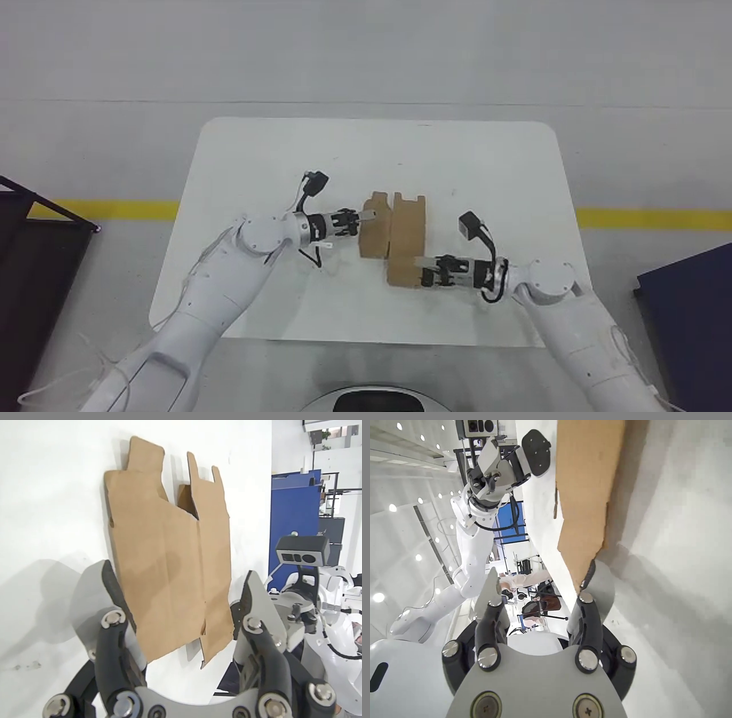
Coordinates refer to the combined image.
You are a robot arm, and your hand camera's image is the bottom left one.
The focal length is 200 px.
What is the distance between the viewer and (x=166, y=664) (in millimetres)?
209

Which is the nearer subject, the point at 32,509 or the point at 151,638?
the point at 32,509

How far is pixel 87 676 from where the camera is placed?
7.5 centimetres

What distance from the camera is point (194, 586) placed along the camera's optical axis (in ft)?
0.650

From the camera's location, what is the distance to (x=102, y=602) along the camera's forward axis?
86 millimetres

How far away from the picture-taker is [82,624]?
8.2 cm

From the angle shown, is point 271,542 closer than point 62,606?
No

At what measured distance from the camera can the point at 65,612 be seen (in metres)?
0.121

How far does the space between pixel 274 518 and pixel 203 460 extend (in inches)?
36.80

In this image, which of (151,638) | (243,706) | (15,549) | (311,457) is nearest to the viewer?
(243,706)

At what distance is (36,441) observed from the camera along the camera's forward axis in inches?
3.97

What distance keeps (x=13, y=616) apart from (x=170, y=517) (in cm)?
11.9

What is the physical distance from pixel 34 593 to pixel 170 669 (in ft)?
0.522

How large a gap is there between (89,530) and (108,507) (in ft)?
0.070

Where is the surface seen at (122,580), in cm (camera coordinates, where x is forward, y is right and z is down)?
(14.3, -4.1, 0.8)

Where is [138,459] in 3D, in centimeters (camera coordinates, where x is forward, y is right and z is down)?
(14.9, -3.1, -8.0)

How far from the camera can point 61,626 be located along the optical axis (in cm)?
12.0

